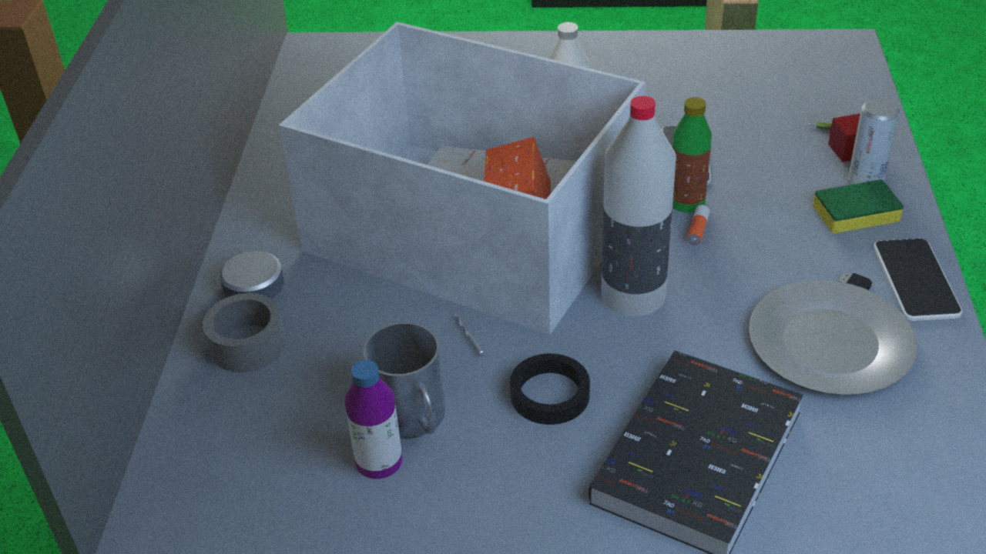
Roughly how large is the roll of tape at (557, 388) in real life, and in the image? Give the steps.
Real span ≈ 9.8 cm
Edge pixels: (510, 388), (589, 388)
Span in the image = 589 - 510 = 79 px
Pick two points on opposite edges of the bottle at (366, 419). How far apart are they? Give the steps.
Real span ≈ 5.4 cm
Edge pixels: (348, 423), (396, 415)
Span in the image = √((396 - 348)² + (423 - 415)²) = 49 px
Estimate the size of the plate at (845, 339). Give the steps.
Real span ≈ 21.0 cm
Edge pixels: (749, 320), (916, 353)
Span in the image = √((916 - 749)² + (353 - 320)²) = 170 px
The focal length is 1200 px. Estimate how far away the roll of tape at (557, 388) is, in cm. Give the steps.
Distance = focal length · real span / span in the image = 1200 · 9.8 / 79 = 148.9 cm
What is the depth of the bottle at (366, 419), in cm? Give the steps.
Distance = focal length · real span / span in the image = 1200 · 5.4 / 49 = 132.2 cm
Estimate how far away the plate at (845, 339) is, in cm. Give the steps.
Distance = focal length · real span / span in the image = 1200 · 21.0 / 170 = 148.2 cm
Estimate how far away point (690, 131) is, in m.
1.693
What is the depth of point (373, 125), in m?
1.813
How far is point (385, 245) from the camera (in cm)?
164.7
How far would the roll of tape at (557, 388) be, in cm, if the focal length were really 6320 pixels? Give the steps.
Distance = focal length · real span / span in the image = 6320 · 9.8 / 79 = 784.0 cm
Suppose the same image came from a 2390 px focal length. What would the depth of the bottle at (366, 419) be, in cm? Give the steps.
Distance = focal length · real span / span in the image = 2390 · 5.4 / 49 = 263.4 cm
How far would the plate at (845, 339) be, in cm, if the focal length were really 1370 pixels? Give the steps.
Distance = focal length · real span / span in the image = 1370 · 21.0 / 170 = 169.2 cm
